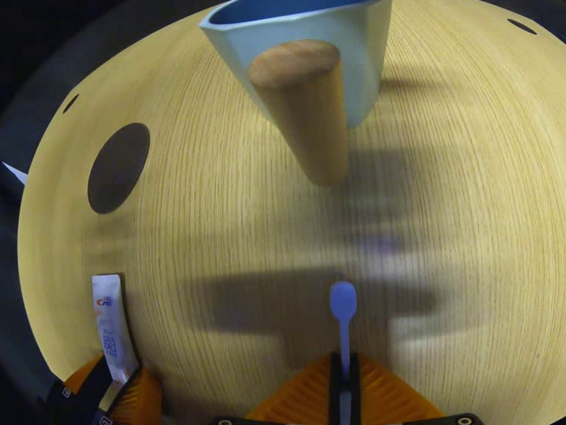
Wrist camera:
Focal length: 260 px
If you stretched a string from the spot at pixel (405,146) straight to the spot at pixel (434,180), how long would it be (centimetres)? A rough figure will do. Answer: ~3 cm
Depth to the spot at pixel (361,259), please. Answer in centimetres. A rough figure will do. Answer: ~13 cm
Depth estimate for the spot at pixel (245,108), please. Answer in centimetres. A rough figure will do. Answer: ~17 cm
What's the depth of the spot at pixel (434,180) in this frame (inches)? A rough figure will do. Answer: ~5 in
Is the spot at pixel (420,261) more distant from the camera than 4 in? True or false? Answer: True
